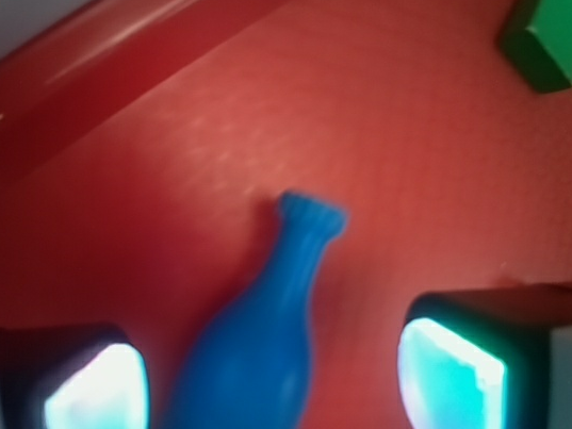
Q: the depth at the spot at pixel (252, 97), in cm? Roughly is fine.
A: 10 centimetres or so.
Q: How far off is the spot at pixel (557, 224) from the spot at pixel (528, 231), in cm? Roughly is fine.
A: It's about 2 centimetres.
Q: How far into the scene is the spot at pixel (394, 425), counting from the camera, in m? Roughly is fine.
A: The spot at pixel (394, 425) sits about 0.12 metres away.
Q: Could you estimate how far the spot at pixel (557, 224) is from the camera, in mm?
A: Roughly 140 millimetres from the viewpoint.
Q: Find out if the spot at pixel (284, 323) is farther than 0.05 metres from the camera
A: Yes.
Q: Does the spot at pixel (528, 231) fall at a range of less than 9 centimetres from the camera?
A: No.
